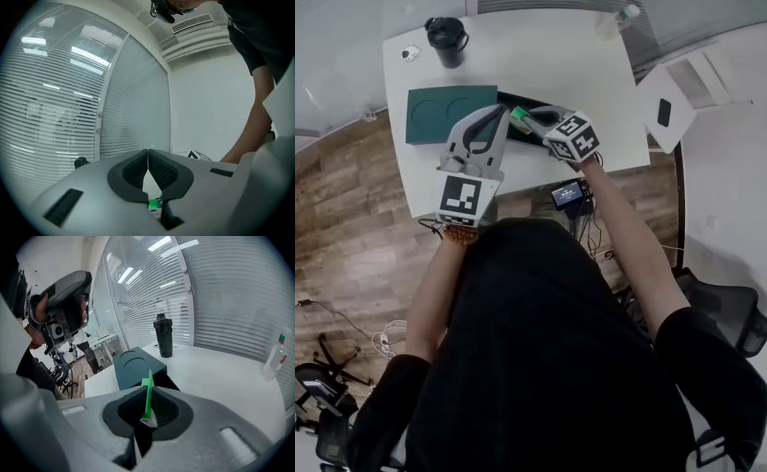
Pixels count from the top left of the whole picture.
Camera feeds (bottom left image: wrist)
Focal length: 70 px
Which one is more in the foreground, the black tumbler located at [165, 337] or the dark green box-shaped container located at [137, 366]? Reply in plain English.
Comparing the black tumbler located at [165, 337] and the dark green box-shaped container located at [137, 366], the smaller distance from the camera belongs to the dark green box-shaped container.
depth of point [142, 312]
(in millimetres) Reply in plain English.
Point [142, 312] sits 640 millimetres from the camera.
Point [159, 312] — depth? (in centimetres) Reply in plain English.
The depth of point [159, 312] is 50.3 centimetres.
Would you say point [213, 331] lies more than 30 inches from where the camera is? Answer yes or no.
No
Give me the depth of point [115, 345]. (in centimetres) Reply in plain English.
Measured from the camera, point [115, 345] is 211.5 centimetres away.
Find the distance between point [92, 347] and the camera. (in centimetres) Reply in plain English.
Point [92, 347] is at a depth of 132.9 centimetres.
